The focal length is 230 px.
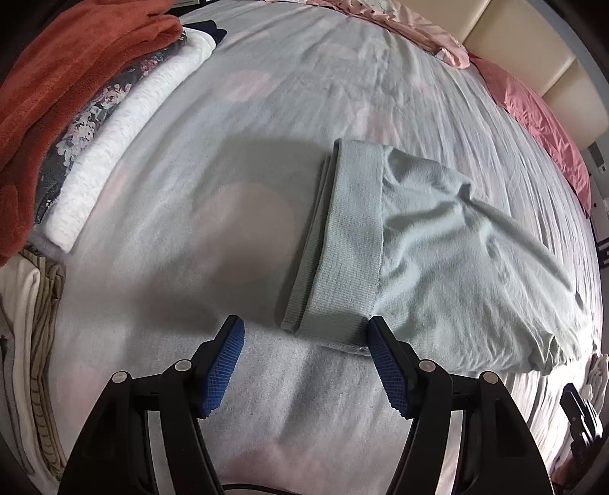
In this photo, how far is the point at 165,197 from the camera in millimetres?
146

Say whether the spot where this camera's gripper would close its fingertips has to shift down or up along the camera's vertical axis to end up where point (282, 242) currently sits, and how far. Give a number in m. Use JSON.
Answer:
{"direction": "up", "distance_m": 0.045}

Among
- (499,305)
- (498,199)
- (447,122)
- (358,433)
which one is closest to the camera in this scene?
(358,433)

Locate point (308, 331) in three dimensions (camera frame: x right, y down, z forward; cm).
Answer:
(0.2, 3.9, 11.9)

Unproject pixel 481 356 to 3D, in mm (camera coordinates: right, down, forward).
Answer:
(141, 79, 135)

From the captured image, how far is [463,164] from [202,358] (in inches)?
12.37

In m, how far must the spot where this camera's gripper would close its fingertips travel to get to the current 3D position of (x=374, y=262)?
0.052

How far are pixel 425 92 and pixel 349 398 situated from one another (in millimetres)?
406

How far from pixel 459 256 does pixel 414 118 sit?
0.186 m

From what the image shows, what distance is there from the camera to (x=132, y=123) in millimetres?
140

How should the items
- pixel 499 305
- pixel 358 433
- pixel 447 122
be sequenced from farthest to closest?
pixel 447 122 → pixel 499 305 → pixel 358 433

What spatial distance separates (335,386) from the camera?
0.128 m

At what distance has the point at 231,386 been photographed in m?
0.119

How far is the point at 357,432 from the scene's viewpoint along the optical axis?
12.0 cm

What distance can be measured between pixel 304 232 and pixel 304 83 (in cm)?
18.9

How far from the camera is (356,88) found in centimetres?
22.6

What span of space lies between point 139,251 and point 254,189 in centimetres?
9.4

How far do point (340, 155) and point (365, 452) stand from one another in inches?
8.07

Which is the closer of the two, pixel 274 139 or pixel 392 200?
pixel 392 200

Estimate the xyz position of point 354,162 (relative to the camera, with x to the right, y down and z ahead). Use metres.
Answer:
(0.033, -0.064, 0.145)

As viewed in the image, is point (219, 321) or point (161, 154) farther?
point (161, 154)

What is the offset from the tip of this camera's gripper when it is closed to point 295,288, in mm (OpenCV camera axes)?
(-5, -17, 3)

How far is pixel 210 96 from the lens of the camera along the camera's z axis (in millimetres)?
186

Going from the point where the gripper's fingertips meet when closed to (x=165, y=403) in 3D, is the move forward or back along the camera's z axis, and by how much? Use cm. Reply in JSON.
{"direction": "back", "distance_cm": 7.8}

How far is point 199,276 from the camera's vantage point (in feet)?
0.442

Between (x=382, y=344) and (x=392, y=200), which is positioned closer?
(x=382, y=344)

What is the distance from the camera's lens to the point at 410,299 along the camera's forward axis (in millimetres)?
143
